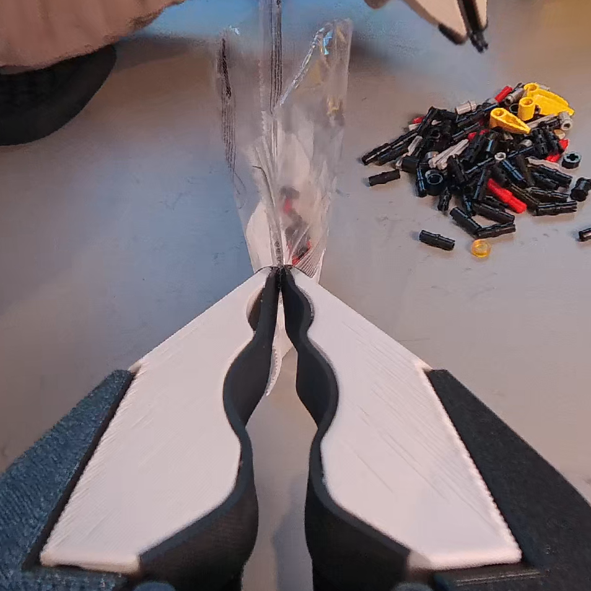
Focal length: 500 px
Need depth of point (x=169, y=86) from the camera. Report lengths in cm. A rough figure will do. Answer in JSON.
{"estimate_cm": 37}
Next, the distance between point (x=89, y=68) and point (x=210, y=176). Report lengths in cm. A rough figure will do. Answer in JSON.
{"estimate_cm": 17}
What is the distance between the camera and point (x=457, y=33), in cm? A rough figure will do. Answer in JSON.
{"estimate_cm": 25}
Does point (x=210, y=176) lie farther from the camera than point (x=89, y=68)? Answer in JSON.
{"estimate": false}
